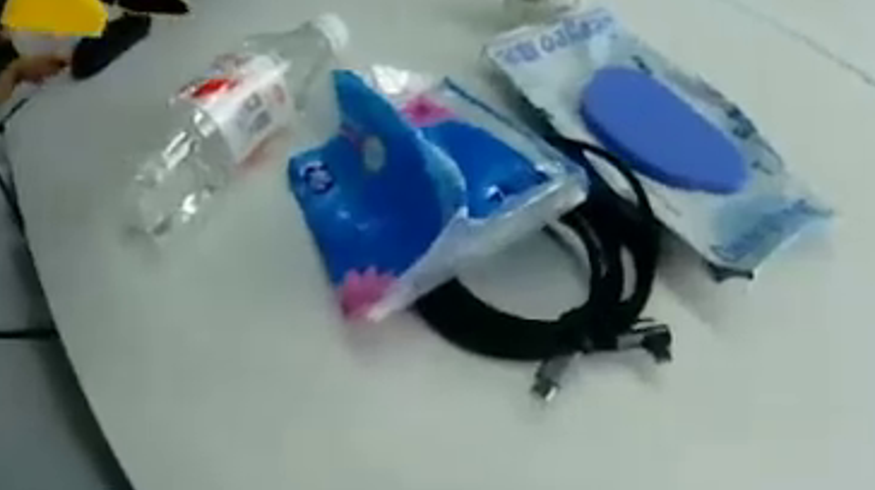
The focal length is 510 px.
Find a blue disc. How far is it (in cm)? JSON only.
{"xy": [640, 121], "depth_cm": 24.8}
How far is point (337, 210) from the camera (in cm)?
24.3
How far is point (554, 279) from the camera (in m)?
0.224
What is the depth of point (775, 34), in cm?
33.1
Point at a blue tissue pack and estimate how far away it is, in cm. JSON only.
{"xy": [426, 183], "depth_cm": 20.0}
